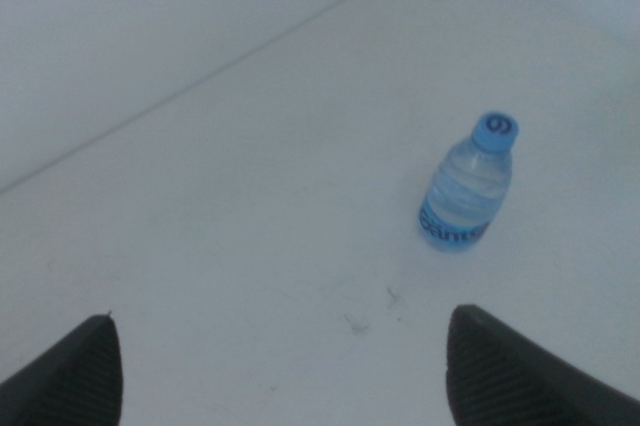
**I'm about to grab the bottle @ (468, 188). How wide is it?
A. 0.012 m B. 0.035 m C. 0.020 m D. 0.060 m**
D

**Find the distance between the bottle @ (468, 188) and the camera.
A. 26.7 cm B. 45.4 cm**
B

